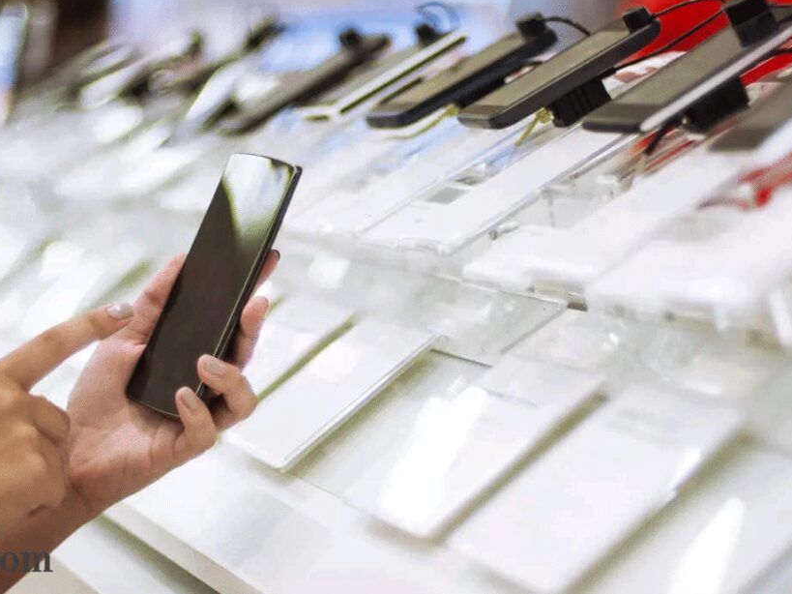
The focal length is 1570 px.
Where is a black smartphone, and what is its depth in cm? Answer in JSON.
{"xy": [215, 278], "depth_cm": 76.9}
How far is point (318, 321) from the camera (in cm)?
85.4
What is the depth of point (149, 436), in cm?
75.9
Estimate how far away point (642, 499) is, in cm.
62.5
